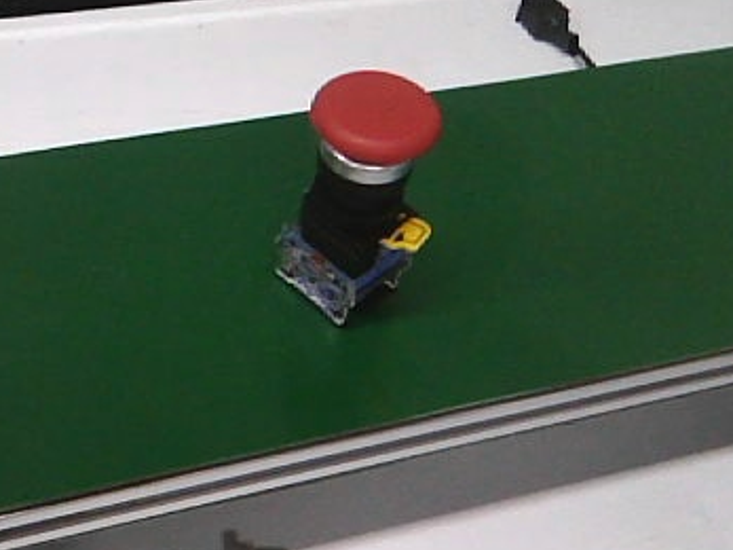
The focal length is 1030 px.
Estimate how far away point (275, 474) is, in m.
0.321
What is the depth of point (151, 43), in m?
0.541
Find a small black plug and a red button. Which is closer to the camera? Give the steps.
Small black plug: at (543, 15), depth ≈ 56.3 cm
Red button: at (370, 113), depth ≈ 28.3 cm
Depths: 28.3 < 56.3
Closer: red button
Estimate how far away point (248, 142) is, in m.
0.399
